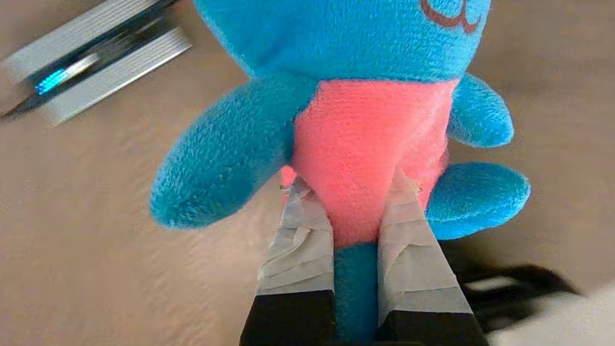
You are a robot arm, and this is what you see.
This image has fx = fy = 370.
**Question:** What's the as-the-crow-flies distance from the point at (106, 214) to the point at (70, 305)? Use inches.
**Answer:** 7.9 in.

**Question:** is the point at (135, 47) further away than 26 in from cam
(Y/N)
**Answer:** N.

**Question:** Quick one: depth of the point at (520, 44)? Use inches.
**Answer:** 25.8 in.

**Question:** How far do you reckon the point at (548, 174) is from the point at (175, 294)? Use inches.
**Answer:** 31.0 in.

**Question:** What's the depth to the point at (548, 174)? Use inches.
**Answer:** 29.4 in.

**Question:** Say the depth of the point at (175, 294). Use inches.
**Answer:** 26.9 in.

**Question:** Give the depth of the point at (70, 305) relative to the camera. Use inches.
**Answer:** 25.8 in.

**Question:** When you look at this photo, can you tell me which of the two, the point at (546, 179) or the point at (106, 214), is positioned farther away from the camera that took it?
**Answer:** The point at (546, 179).

